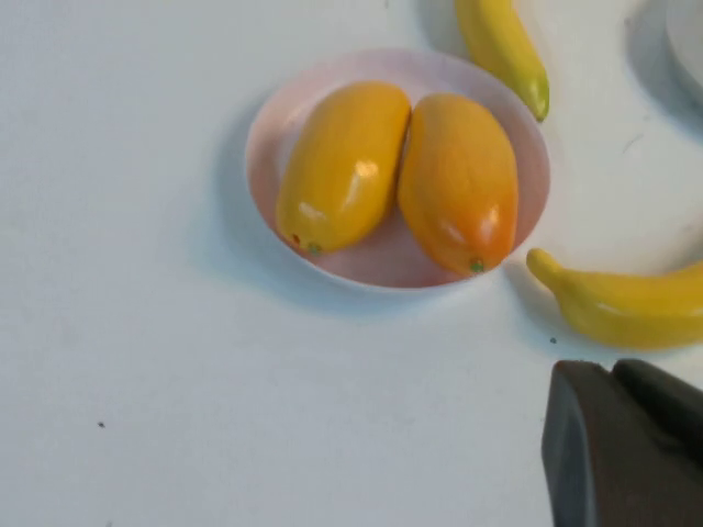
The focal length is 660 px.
I need to know: is the surface at 283,475 over 10 centimetres from the camera?
=> Yes
Is the surface at 176,466 in excess of 60 centimetres from the lens?
=> No
So how far away from us is the surface at 261,451 in this picture (centimeters)?
=> 33.8
Where along the depth axis is the surface at 176,407, counting from the camera (centimeters)?
=> 35.1
I'd like the distance from the camera to the surface at 430,323. (in centimeters)
=> 36.9
So how far away from us is the surface at 212,315 in this picture (centimeters)?
=> 37.7
